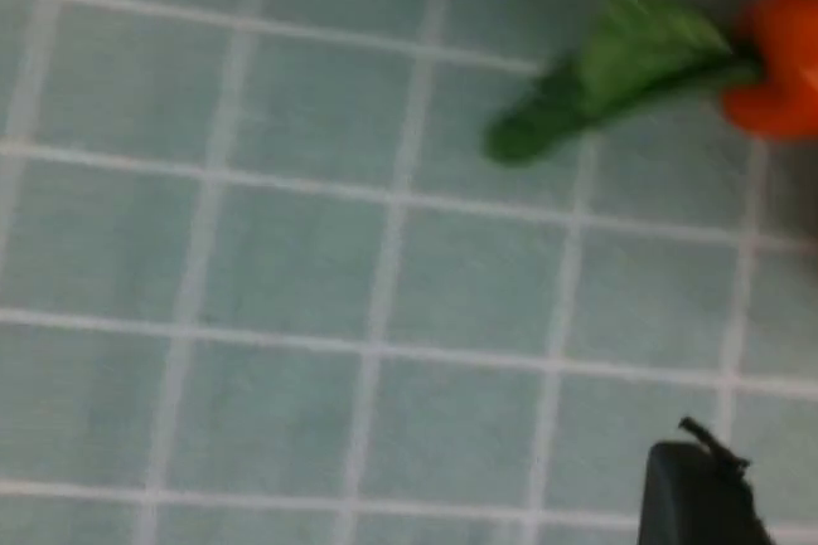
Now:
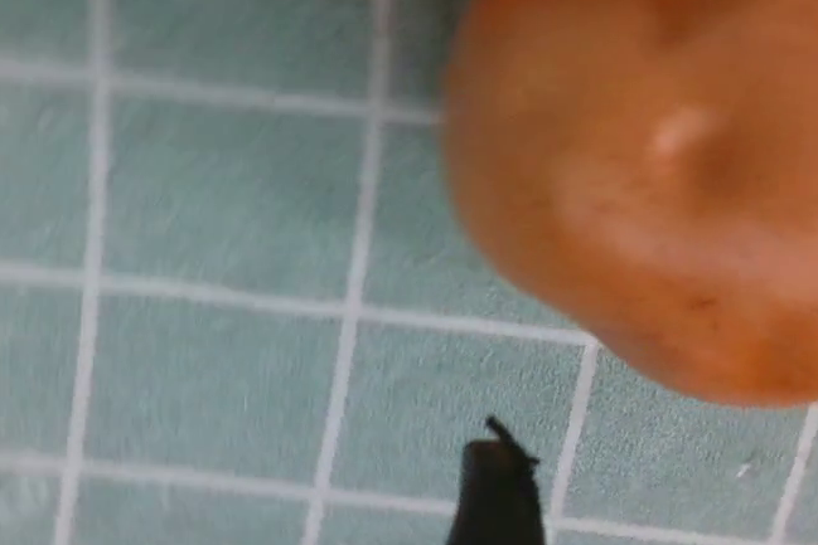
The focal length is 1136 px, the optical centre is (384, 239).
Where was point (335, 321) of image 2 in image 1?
[714, 390]
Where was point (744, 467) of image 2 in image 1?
out of view
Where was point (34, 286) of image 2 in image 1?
[516, 380]
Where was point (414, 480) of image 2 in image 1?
[777, 515]
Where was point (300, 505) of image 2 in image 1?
hidden
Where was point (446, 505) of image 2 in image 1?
[805, 535]
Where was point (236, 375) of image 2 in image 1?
[651, 440]
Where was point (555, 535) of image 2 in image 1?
out of view
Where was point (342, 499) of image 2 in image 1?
hidden
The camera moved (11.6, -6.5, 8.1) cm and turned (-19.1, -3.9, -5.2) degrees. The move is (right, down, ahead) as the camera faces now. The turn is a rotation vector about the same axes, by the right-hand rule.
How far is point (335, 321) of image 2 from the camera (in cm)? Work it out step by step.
In image 1: (714, 390)
Lens distortion: small
With the camera's turn undone = (714, 390) rotated by (19.1, 3.9, 5.2) degrees = (805, 41)
Shift in x = 805 - 335 = 470 px
Pixels from centre = 805 - 384 = 421 px
Depth = (focal length × move right - pixels from centre × move ahead) / shift = (1136 × 11.6 - 421 × 8.1) / 470 = (13177.6 - 3410.1) / 470 = 9767.5 / 470 = 20.8 cm
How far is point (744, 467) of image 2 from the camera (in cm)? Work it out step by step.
In image 1: out of view, so can't triangulate
Depth by eye ≈ 22.6 cm
